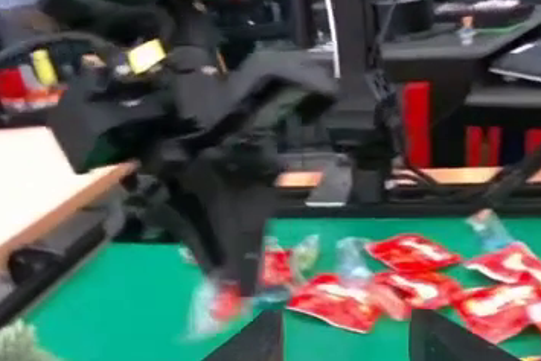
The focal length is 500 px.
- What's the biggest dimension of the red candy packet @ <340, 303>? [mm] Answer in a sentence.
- Physically, the red candy packet @ <340, 303> is about 86 millimeters in length.
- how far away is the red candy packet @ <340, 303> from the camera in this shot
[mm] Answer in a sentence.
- The distance between the camera and the red candy packet @ <340, 303> comes out to 476 millimeters.
